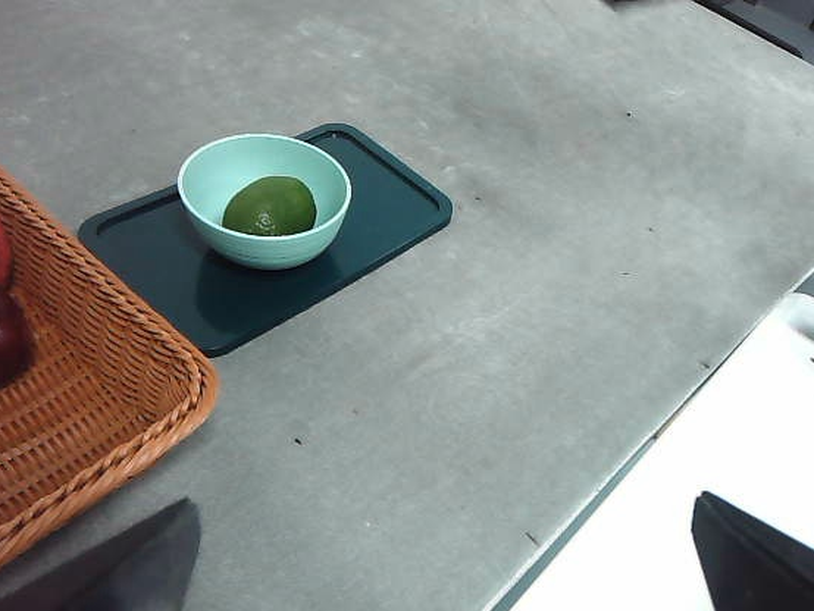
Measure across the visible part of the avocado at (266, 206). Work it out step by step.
Real span: about 6.3 cm
Endpoints: (227, 206), (315, 206)
Span in the image = 315 - 227 = 88 px
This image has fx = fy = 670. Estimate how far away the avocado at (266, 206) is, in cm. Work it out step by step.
Distance from the camera = focal length * real span / span in the image = 670 * 6.3 / 88 = 48.0 cm
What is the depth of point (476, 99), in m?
0.717
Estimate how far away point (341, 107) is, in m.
0.665
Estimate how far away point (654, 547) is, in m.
0.421
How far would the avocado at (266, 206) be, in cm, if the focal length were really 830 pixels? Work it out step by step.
Distance from the camera = focal length * real span / span in the image = 830 * 6.3 / 88 = 59.4 cm
